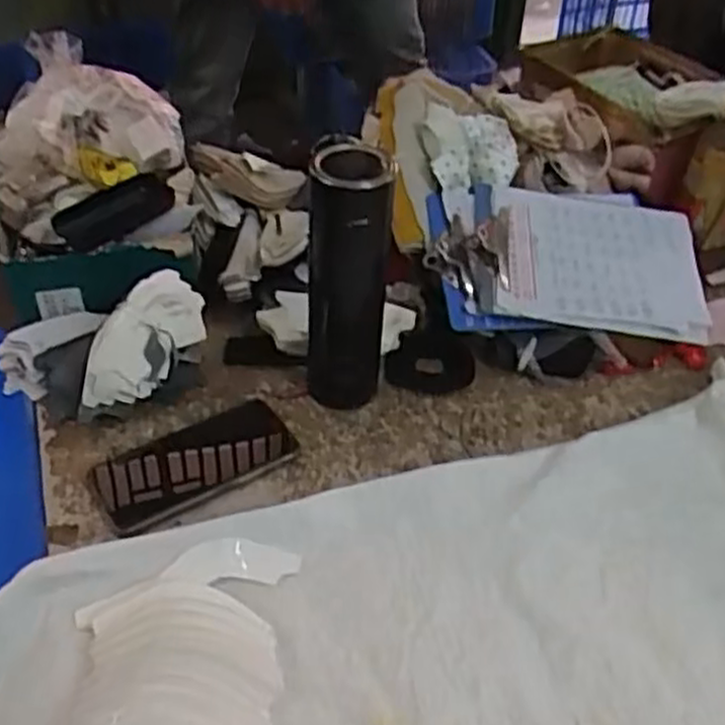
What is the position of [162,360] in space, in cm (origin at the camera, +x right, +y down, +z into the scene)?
(-16.5, -0.1, 66.3)

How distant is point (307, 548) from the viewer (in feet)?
1.97

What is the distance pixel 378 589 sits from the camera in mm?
577

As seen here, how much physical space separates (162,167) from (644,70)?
1.962 feet

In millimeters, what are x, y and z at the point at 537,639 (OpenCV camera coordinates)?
(120, 191, 560)

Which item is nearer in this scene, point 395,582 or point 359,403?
point 395,582

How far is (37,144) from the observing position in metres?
0.79

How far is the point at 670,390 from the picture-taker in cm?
76.0

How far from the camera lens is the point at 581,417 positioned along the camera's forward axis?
28.72 inches

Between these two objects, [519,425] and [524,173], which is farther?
[524,173]

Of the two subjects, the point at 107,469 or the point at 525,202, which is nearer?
the point at 107,469

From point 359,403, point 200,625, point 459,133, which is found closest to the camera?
point 200,625

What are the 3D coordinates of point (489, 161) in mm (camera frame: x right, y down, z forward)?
(130, -206, 839)

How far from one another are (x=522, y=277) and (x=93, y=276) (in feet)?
1.31

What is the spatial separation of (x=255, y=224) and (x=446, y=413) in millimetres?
306

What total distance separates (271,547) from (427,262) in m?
0.32

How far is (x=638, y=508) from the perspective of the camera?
0.65m

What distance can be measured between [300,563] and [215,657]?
4.18 inches

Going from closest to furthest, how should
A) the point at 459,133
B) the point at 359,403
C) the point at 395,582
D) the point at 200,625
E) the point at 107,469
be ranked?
the point at 200,625 < the point at 395,582 < the point at 107,469 < the point at 359,403 < the point at 459,133

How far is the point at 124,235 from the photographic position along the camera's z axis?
0.76m

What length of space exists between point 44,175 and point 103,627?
465 mm

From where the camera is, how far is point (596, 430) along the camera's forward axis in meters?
0.70

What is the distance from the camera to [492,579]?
1.925 ft
